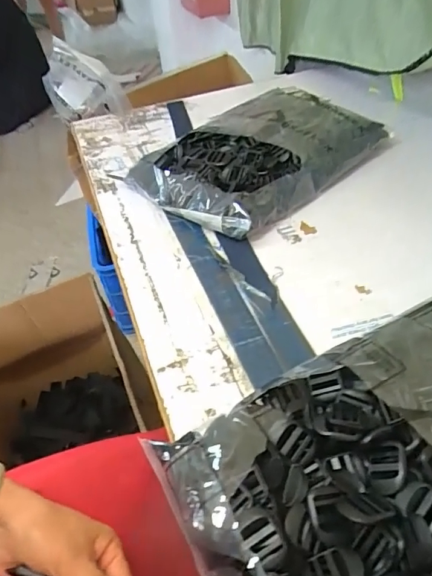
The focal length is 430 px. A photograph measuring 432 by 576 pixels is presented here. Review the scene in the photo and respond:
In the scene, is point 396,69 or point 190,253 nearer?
point 190,253

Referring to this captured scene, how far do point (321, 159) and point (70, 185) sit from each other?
58.57 inches

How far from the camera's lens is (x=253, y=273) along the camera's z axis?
1.780 ft

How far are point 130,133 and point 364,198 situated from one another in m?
0.462

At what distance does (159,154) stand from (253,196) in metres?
0.194

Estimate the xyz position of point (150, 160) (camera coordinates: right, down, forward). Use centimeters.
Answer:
(-10.6, -20.4, 69.2)

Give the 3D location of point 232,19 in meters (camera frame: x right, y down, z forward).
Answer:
(0.073, -1.206, 1.932)

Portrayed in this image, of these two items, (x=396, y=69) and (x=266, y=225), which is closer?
(x=266, y=225)

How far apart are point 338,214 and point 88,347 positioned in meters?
0.702

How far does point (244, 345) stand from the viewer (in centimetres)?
46.8

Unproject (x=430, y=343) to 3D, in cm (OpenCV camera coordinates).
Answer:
(19.2, 4.9, 38.6)

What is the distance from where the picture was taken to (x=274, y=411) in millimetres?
368

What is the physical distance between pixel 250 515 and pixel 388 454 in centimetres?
11.5

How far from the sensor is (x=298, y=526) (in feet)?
1.029

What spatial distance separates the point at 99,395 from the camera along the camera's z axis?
105.2cm

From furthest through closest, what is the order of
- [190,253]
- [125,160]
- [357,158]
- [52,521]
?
[125,160]
[357,158]
[190,253]
[52,521]

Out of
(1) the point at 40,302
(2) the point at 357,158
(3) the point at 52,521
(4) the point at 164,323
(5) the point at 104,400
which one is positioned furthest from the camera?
(5) the point at 104,400

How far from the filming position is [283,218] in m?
0.612

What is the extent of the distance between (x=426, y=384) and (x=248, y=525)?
7.28 inches

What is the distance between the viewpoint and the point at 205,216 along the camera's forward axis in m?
0.582

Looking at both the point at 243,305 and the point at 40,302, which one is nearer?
the point at 243,305

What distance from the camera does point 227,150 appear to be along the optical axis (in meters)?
0.656

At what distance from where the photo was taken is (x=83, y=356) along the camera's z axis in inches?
42.88
